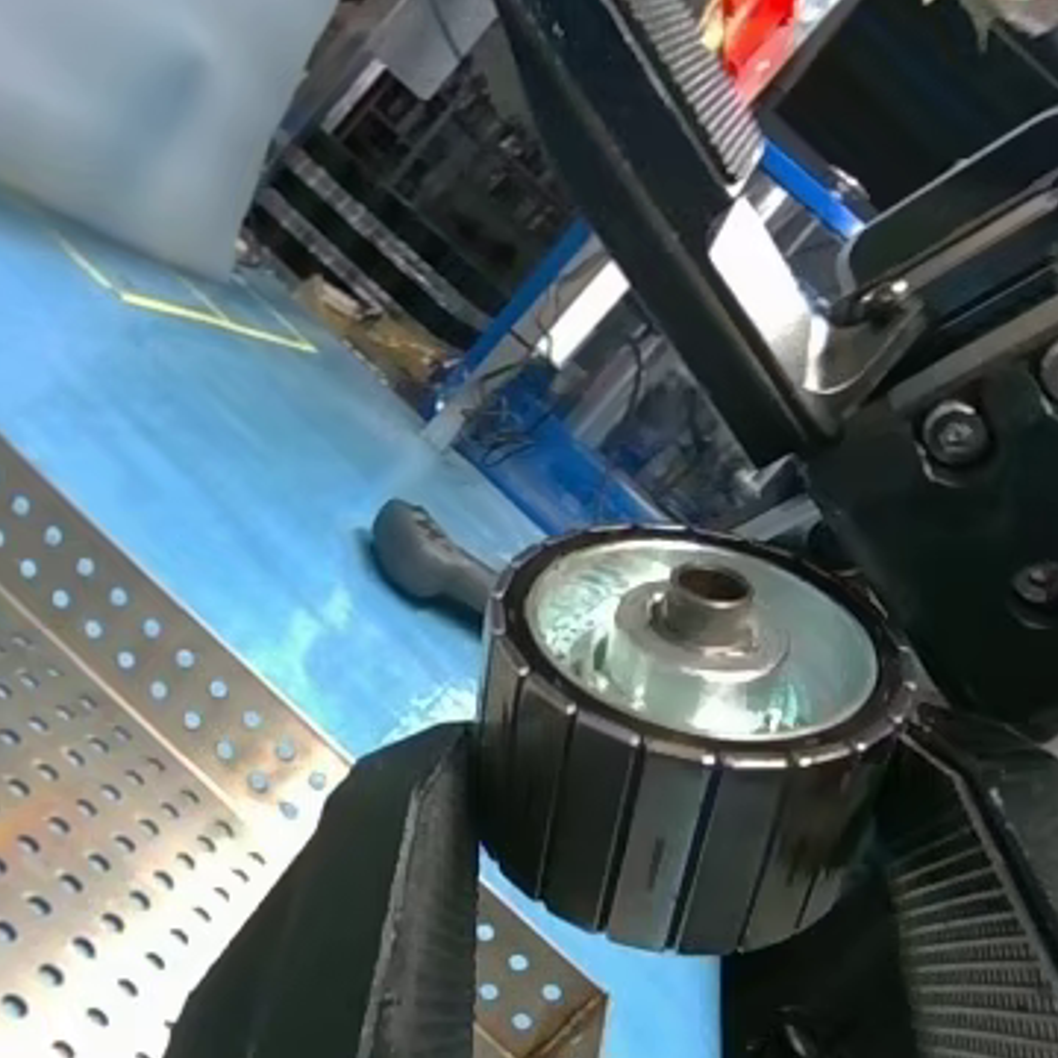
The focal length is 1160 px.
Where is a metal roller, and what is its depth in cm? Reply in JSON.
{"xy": [697, 700], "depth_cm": 8.8}
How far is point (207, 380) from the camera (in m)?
0.761
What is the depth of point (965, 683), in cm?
11.3
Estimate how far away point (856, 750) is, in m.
0.085
